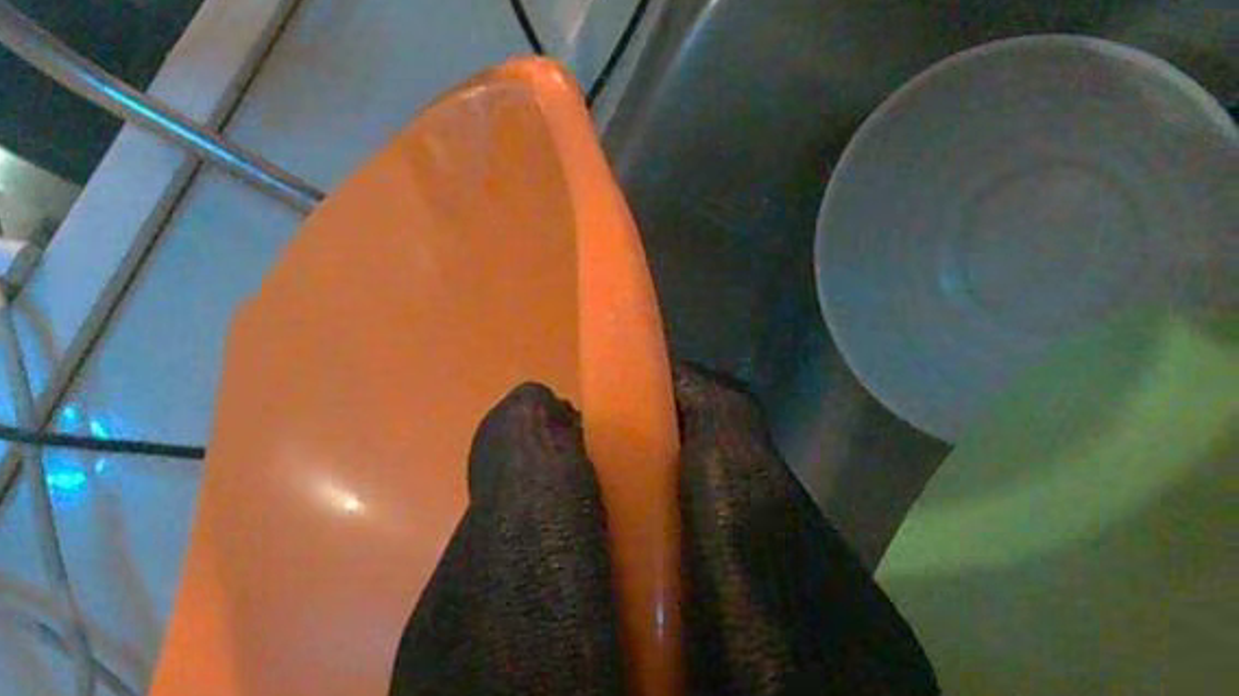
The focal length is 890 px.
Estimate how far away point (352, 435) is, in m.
0.221
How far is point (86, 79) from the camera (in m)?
0.429
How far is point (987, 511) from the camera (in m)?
0.352
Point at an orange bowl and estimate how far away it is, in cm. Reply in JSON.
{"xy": [470, 269], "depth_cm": 17.4}
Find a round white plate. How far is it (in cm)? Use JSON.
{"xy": [1043, 188], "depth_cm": 37.6}
